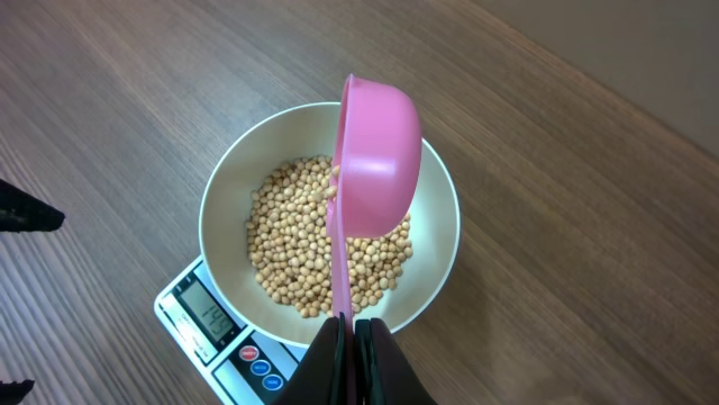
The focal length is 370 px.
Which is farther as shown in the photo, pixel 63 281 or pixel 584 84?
pixel 584 84

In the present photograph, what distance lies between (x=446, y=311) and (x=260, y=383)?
0.16 metres

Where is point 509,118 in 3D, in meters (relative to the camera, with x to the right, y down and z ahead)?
(0.163, -0.088, 0.385)

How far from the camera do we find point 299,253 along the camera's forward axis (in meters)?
0.27

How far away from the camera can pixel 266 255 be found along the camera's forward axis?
0.900 feet

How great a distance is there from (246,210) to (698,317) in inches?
15.38

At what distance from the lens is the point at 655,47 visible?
0.41 meters

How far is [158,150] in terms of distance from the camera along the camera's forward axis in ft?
1.22

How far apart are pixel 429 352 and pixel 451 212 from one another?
0.434ft

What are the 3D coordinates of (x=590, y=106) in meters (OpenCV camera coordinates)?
(0.254, -0.103, 0.391)

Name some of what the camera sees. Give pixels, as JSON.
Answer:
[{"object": "pink plastic scoop", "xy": [376, 158]}]

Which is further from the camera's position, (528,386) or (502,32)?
(502,32)

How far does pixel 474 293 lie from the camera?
31.7 centimetres

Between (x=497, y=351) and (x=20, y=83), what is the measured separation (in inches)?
22.11

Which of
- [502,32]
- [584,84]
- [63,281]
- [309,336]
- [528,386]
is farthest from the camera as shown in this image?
[502,32]

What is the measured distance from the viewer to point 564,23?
430 millimetres

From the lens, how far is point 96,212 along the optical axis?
0.35m

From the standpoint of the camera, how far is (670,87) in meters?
0.40
